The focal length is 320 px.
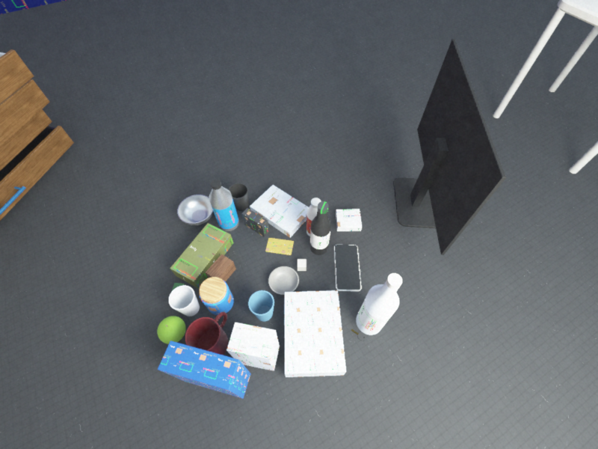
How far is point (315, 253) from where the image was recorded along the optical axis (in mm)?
1038

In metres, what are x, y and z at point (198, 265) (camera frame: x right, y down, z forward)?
(-0.304, 0.123, 0.962)

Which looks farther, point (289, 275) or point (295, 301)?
point (289, 275)

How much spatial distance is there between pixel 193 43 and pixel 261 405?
1.83 metres

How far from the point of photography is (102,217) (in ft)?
3.70

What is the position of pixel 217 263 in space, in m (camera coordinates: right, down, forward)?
(-0.247, 0.117, 0.966)

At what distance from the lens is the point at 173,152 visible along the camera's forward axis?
4.282 feet

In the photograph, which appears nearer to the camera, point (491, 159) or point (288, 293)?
point (491, 159)

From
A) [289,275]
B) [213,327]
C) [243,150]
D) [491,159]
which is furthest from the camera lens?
[243,150]

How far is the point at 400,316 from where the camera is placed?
3.056 ft

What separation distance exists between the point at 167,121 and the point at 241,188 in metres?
0.58

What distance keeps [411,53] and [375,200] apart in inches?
41.13

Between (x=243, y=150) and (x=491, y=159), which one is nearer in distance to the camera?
(x=491, y=159)

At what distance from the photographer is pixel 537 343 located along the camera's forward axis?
890mm

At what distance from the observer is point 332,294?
908 millimetres

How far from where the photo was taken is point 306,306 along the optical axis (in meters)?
0.89

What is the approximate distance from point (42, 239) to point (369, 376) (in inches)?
44.91

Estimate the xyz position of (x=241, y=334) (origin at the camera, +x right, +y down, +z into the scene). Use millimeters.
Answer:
(-135, 255, 741)

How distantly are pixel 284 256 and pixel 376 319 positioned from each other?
373mm

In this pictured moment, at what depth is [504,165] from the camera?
126.1cm

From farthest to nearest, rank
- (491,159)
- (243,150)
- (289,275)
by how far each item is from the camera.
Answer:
(243,150) > (289,275) > (491,159)

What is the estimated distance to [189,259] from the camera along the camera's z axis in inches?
38.30

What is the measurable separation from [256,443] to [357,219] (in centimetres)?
70.1
